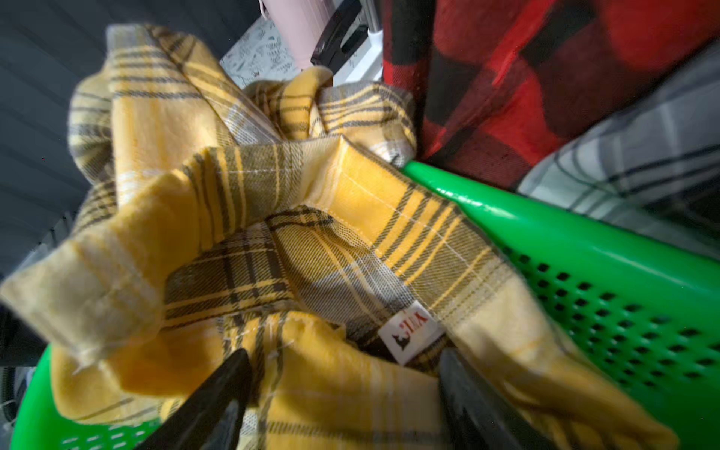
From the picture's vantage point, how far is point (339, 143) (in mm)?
126

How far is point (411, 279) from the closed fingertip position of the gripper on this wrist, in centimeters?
4.5

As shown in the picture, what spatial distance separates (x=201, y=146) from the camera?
128 millimetres

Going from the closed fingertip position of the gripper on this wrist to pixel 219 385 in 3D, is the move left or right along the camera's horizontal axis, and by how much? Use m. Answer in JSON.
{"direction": "left", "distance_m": 0.034}

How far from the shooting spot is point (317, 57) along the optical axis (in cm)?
34.6

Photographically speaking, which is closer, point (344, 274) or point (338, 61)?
point (344, 274)

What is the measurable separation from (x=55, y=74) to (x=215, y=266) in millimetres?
603

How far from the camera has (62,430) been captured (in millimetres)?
162

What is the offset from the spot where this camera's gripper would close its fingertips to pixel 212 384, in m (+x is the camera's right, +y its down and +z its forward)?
(-0.036, -0.012, -0.030)

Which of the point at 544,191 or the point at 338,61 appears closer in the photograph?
the point at 544,191

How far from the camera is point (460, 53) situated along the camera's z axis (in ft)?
0.370

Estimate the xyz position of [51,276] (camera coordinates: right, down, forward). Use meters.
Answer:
(-0.086, 0.015, 0.072)

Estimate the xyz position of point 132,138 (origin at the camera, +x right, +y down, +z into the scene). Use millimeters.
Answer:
(-102, -36, 118)

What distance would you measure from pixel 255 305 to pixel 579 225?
13.0cm

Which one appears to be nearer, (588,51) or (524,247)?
(588,51)

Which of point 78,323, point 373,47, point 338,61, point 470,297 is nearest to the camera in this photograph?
point 78,323

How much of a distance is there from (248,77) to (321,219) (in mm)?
445

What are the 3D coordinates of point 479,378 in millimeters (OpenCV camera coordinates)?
(40, 46, 78)

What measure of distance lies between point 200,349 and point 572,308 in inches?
6.12

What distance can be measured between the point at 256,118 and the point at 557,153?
145 millimetres

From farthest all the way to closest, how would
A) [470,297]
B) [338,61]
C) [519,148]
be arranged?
[338,61] > [519,148] > [470,297]

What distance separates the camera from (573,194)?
4.14 inches

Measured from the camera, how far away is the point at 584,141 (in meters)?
0.094

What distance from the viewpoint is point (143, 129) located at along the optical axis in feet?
0.397

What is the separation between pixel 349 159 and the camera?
0.125 meters

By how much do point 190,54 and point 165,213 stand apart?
0.099 meters

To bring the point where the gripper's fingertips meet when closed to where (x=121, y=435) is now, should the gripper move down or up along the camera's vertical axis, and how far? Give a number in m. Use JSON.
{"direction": "down", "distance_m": 0.088}
